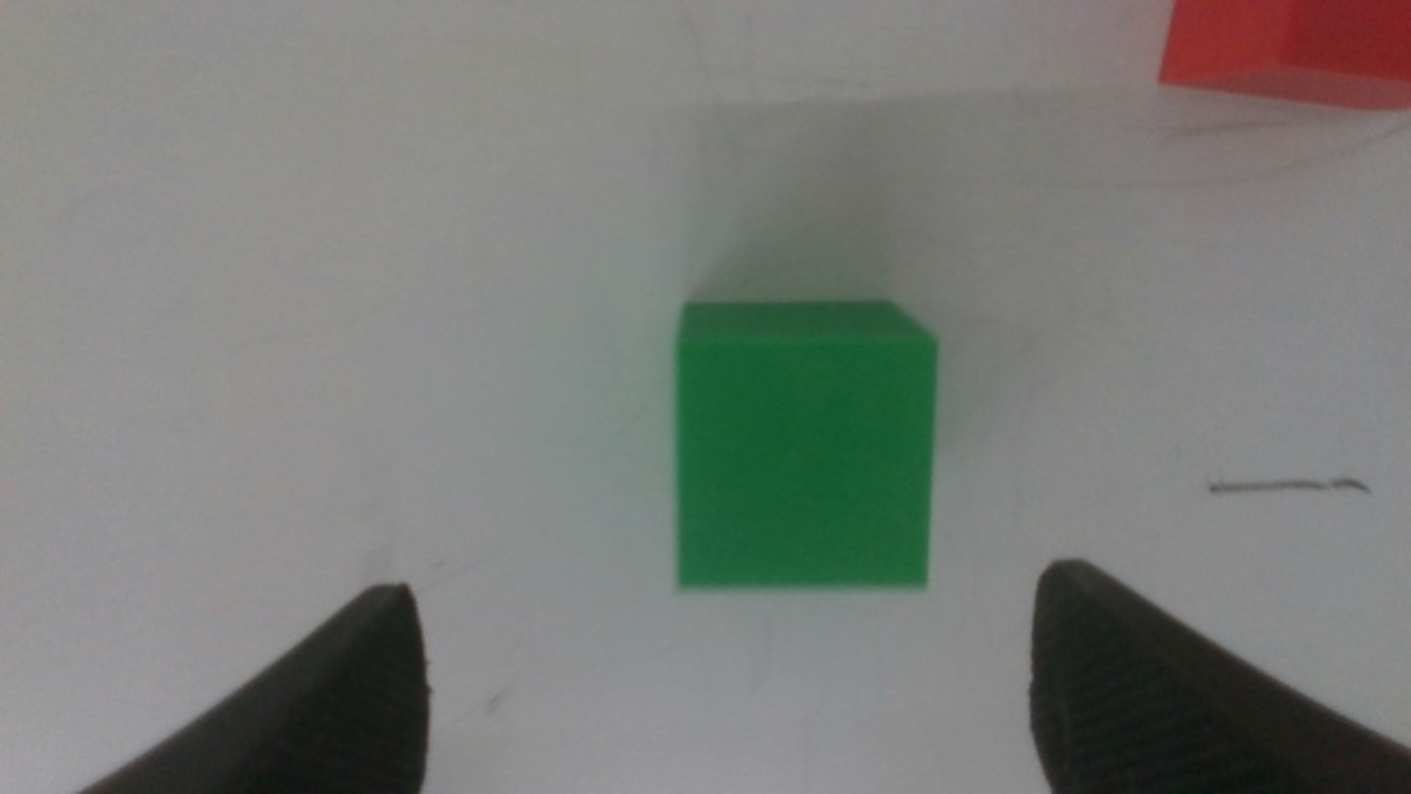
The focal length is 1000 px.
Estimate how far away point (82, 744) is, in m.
0.253
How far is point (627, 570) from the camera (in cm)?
24.5
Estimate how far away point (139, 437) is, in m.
0.235
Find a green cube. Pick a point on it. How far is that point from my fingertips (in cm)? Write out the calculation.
Where the fingertips would meet: at (738, 658), depth ≈ 11.9 cm
Green cube: at (803, 446), depth ≈ 18.5 cm
Ahead = object depth - fingertip depth = 18.5 - 11.9 = 6.6 cm
Right of the fingertips ≈ 1.4 cm
Down from the fingertips ≈ -2.2 cm
Total distance = √(ahead² + right² + down²) = √(6.6² + 1.4² + (-2.2)²) = 7.1 cm
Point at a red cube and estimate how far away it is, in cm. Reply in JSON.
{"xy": [1301, 43], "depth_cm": 17.7}
